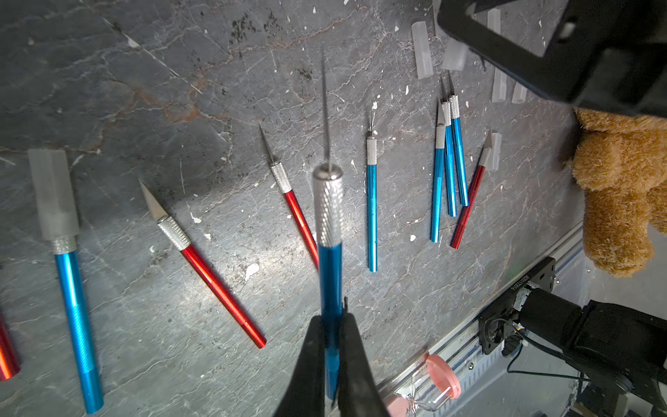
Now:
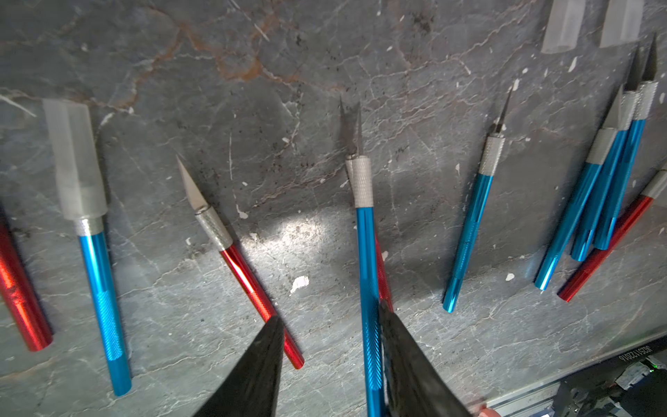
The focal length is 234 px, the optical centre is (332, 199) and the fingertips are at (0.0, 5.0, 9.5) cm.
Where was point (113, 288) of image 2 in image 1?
[85, 303]
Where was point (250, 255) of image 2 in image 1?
[207, 253]
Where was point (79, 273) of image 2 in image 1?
[50, 295]
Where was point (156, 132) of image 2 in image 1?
[120, 165]
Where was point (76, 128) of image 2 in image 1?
[57, 167]
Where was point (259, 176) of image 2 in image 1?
[206, 188]
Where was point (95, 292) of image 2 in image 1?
[69, 306]
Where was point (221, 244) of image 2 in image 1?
[181, 247]
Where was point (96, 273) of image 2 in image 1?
[71, 288]
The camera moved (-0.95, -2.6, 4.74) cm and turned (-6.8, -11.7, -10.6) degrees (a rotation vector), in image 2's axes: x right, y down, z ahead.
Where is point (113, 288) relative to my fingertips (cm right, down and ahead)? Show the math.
In image 1: (85, 303)
Lens distortion: small
Without the rotation = (85, 303) rotated by (6.8, 11.7, 10.6) degrees = (165, 224)
Disparity in y = 224 - 288 = -64 px
Pixels from centre = 224 - 199 = 25 px
Depth = (focal length * move down - pixels from centre * move ahead) / disparity = (234 * (-2.6) - 25 * 4.74) / (-64) = (-608.4 - 118.5) / (-64) = -726.9 / (-64) = 11.4 cm
Right of the camera: about -10.7 cm
Down from the camera: about 4.1 cm
Offset = (right, down, depth) - fingertips = (-10.7, 4.1, 11.4) - (0.0, 5.0, 9.5) = (-10.7, -0.9, 1.9) cm
Between the fingers? no
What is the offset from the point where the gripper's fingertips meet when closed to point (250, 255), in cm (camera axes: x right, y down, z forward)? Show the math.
In image 1: (207, 253)
Lens distortion: small
Without the rotation = (207, 253) rotated by (6.8, 11.7, 10.6) degrees = (260, 204)
Disparity in y = 204 - 255 = -51 px
Pixels from centre = 204 - 199 = 5 px
Depth = (focal length * move down - pixels from centre * move ahead) / disparity = (234 * (-2.6) - 5 * 4.74) / (-51) = (-608.4 - 23.7) / (-51) = -632.1 / (-51) = 12.4 cm
Right of the camera: about -4.4 cm
Down from the camera: about 2.8 cm
Offset = (right, down, depth) - fingertips = (-4.4, 2.8, 12.4) - (0.0, 5.0, 9.5) = (-4.4, -2.2, 2.9) cm
Between the fingers? no
